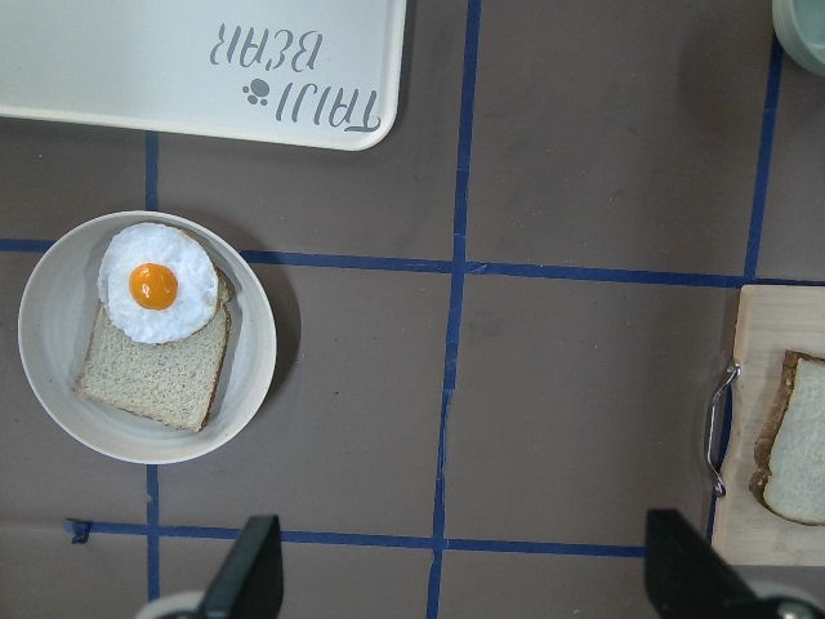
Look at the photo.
How far does the plate at (58, 306) sit to either side of the jaws?
A: left: 0.295 metres
B: right: 0.295 metres

A: left: 0.295 metres

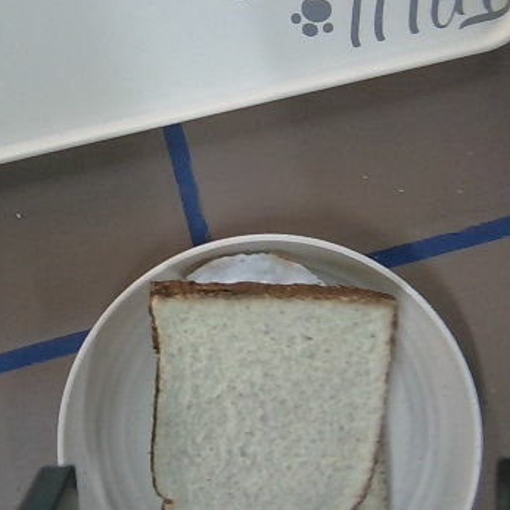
How far does the plate at (432, 414) sit to either side of the jaws?
A: right: 0.086 metres
B: left: 0.086 metres

A: right: 0.086 metres

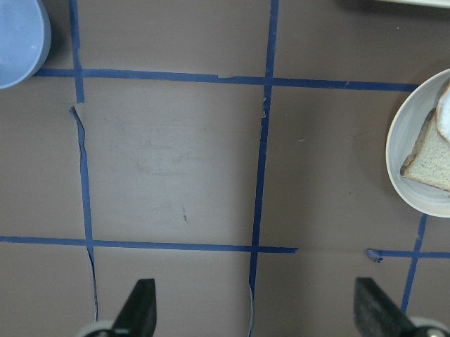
How far does the plate at (430, 200) sit to either side of the jaws?
A: left: 0.265 metres
B: right: 0.265 metres

B: right: 0.265 metres

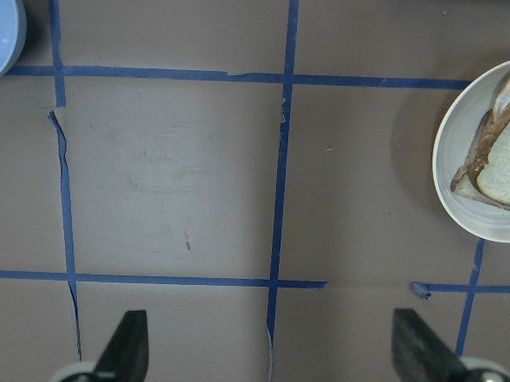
How far does the plate at (486, 221) sit to either side of the jaws?
A: left: 0.267 metres
B: right: 0.267 metres

B: right: 0.267 metres

